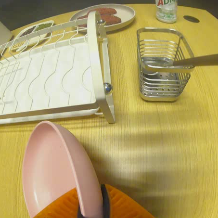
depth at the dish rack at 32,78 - 12.9 in.
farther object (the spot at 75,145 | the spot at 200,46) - The spot at 200,46.
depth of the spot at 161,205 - 6.7 in.
